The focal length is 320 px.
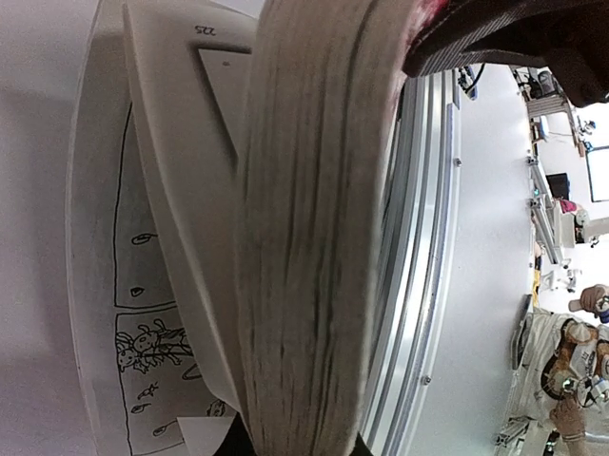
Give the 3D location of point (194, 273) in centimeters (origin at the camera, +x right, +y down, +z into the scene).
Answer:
(-2.5, 1.2, 7.5)

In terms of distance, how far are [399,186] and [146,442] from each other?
274 millimetres

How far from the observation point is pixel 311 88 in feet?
0.161

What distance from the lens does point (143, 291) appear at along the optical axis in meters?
0.144

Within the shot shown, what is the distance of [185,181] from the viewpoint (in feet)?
0.275

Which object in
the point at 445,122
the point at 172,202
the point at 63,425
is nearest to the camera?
the point at 172,202

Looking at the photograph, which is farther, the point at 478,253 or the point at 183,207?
the point at 478,253

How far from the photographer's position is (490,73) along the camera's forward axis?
53.1 cm

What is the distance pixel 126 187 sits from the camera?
14.4cm

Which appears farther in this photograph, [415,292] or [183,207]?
[415,292]

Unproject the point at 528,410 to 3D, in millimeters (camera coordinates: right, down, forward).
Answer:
(634, 513, 620)

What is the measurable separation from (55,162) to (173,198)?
9.7cm

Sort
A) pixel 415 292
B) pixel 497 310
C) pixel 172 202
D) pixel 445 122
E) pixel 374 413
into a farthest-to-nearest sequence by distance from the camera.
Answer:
pixel 497 310 > pixel 445 122 > pixel 415 292 > pixel 374 413 > pixel 172 202

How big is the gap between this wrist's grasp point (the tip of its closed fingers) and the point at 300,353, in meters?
0.049

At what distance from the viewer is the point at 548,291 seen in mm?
3220

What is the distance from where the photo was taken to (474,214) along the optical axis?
0.382 m

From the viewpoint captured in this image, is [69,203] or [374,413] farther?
[374,413]

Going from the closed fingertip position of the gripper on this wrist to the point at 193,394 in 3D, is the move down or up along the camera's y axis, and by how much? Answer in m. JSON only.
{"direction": "down", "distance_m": 0.038}

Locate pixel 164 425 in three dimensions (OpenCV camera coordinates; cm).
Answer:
(-7.0, 10.8, 14.0)

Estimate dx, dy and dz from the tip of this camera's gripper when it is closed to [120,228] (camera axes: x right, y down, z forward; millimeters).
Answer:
(-84, -50, 48)

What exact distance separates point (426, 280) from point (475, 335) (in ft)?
0.565

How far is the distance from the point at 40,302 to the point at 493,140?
0.610 m

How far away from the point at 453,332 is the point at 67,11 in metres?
0.441

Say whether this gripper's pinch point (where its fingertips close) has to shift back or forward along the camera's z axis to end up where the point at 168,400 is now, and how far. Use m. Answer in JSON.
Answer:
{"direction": "forward", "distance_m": 0.050}

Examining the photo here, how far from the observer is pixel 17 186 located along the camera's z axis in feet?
0.370

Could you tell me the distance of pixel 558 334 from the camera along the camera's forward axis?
0.666 m
